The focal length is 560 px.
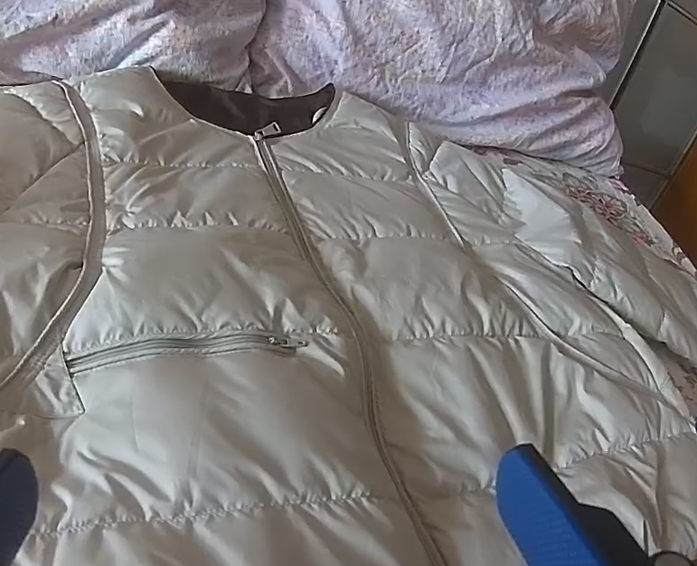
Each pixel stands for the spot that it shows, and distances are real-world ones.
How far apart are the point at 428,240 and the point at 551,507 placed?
1.119 ft

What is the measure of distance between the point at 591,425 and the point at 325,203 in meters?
0.258

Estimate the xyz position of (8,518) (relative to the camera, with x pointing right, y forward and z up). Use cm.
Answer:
(-6.2, 8.3, -4.4)

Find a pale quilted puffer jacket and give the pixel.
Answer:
(235, 396)

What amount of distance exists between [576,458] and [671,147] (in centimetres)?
164.9

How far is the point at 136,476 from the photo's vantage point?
20.9cm

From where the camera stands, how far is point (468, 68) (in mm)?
633

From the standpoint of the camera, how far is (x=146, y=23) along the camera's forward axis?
0.482 meters

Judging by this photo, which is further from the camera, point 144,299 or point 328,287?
point 328,287

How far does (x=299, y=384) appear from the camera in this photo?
26.7 cm

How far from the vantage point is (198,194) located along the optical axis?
388mm

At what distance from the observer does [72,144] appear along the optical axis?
0.396 m

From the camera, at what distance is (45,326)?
25.6 centimetres

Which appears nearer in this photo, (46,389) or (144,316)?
(46,389)

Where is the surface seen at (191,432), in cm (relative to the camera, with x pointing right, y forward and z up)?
(-6.8, 22.9, -6.5)

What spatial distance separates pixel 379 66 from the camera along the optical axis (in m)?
0.608

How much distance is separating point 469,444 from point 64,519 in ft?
0.683

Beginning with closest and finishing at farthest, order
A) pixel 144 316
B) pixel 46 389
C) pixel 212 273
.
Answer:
pixel 46 389, pixel 144 316, pixel 212 273
